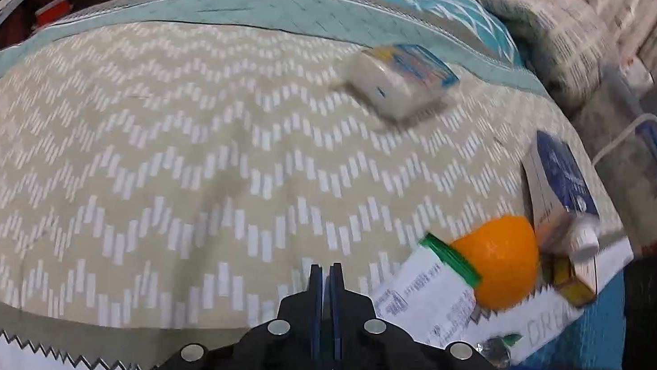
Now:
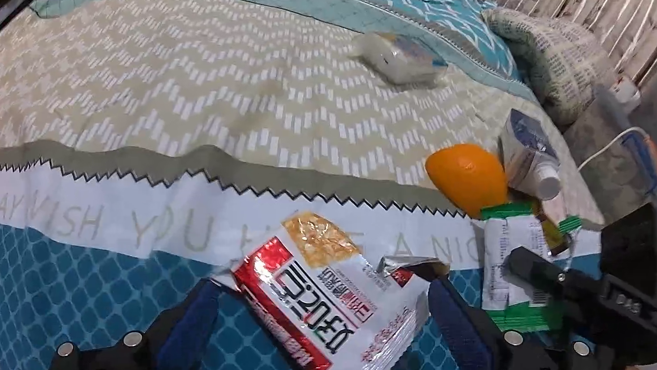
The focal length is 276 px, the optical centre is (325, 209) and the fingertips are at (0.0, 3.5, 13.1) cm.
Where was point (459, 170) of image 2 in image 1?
[487, 259]
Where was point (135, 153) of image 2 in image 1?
[77, 327]
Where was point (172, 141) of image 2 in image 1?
[112, 303]
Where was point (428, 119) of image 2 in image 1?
[443, 171]
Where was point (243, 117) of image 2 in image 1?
[187, 261]
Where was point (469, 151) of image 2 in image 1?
[500, 228]
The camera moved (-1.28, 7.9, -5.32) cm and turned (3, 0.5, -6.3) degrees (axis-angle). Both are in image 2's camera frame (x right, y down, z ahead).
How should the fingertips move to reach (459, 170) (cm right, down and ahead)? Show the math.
Match in image 1: (487, 259)
Lens distortion: too large to triangulate
Estimated depth ≈ 18.9 cm
Right of the camera ≈ 10.1 cm
Down from the camera ≈ -2.9 cm
Offset = (right, down, depth) - fingertips = (10.1, -2.9, 18.9) - (0.0, 3.5, 13.1) = (10.1, -6.4, 5.8) cm
If I closed now, would that point be between the fingertips? no
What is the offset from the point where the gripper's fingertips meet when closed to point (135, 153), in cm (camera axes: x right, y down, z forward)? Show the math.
Match in image 1: (77, 327)
Lens distortion: too large to triangulate
Estimated depth ≈ 13.0 cm
Right of the camera ≈ -11.0 cm
Down from the camera ≈ -3.2 cm
Offset = (right, down, depth) - fingertips = (-11.0, -3.2, 13.0) - (0.0, 3.5, 13.1) = (-11.0, -6.7, -0.1) cm
If I closed now, would that point be between the fingertips? no
